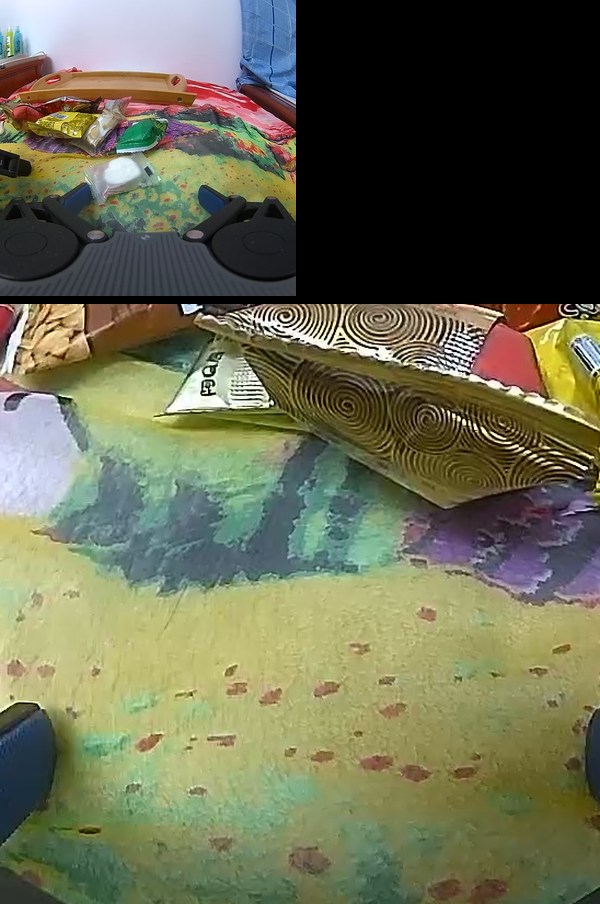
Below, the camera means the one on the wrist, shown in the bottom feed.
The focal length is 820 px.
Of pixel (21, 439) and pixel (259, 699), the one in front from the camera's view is pixel (259, 699).
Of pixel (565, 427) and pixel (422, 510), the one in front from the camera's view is pixel (565, 427).
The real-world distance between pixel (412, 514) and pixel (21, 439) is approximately 97 mm.
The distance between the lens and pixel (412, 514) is 176 mm.
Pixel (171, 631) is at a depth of 162 mm.
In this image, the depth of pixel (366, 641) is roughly 159 mm.
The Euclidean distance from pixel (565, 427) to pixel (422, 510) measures 54 mm.
